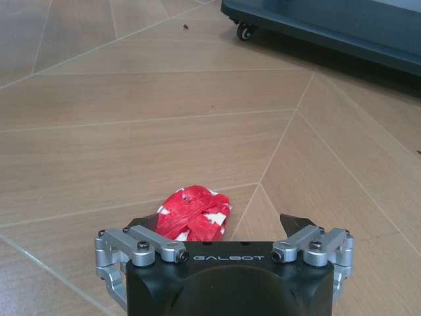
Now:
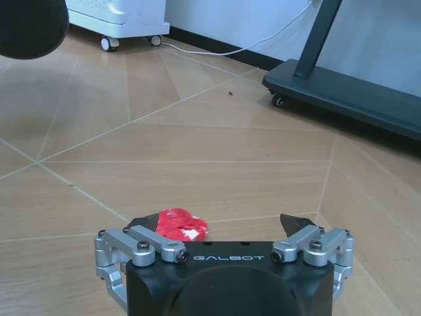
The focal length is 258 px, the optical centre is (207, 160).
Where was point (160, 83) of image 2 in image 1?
[94, 19]
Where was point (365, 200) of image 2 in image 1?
[329, 159]
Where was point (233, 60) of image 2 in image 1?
out of view
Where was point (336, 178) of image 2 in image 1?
[298, 132]
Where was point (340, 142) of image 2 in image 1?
[316, 82]
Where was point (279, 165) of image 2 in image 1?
[226, 119]
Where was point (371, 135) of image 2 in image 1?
[358, 70]
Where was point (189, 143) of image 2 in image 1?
[110, 97]
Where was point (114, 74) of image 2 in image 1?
[33, 10]
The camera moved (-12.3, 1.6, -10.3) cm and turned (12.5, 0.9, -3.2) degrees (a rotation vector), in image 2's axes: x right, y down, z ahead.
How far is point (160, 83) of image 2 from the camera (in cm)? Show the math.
In image 1: (94, 19)
Lens distortion: small
Corrected for the turn = (94, 19) rotated by (-12.5, -0.9, 3.2) degrees = (105, 79)
Disparity in x = 105 - 160 = -55 px
Pixels from centre = 105 - 207 = -102 px
Depth = (focal length · move right - pixels from centre · move ahead) / disparity = (258 · (-12.3) - (-102) · (-10.3)) / (-55) = (-3173.4 - 1050.6) / (-55) = -4224 / (-55) = 76.8 cm
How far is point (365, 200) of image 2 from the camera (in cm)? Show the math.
In image 1: (329, 159)
Lens distortion: small
Corrected for the turn = (329, 159) rotated by (-12.5, -0.9, 3.2) degrees = (325, 223)
Disparity in x = 325 - 365 = -40 px
Pixels from centre = 325 - 207 = 118 px
Depth = (focal length · move right - pixels from centre · move ahead) / disparity = (258 · (-12.3) - 118 · (-10.3)) / (-40) = (-3173.4 - (-1215.4)) / (-40) = -1958 / (-40) = 49.0 cm
